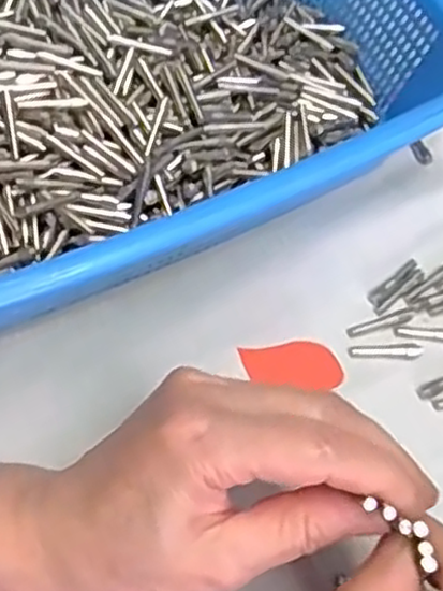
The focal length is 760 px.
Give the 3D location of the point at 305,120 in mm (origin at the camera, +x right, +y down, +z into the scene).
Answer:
(37, -81, 354)

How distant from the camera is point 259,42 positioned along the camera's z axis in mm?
377

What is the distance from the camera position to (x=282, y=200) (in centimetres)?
27.4

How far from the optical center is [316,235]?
1.142ft

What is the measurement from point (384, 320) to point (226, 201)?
10.7 centimetres

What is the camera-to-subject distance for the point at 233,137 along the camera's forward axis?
336mm

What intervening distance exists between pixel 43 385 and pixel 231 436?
0.370 feet

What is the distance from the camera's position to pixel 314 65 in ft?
1.25

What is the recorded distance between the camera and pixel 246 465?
0.22 meters

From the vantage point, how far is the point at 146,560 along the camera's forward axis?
0.22 m

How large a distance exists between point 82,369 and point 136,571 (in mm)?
99

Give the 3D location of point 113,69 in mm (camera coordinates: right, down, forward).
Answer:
(-48, -100, 327)

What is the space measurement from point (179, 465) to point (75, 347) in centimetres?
10.5

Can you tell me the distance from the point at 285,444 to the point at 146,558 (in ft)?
0.17

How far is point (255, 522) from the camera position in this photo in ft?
0.76

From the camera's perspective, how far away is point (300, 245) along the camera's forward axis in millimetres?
345

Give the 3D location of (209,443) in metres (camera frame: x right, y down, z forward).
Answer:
(-0.004, 0.040, 0.215)
